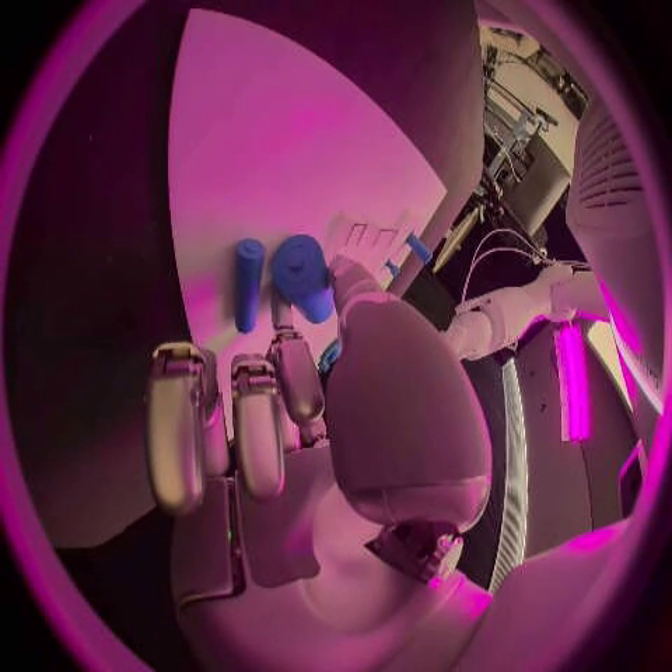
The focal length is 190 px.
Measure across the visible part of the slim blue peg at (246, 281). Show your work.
True span ≈ 4.9 cm
Endpoints: (241, 332), (251, 240)
Span in the image = sqrt((251 - 241)^2 + (332 - 240)^2) = 93 px
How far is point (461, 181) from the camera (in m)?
0.297
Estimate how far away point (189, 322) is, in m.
0.090
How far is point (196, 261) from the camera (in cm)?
7.3
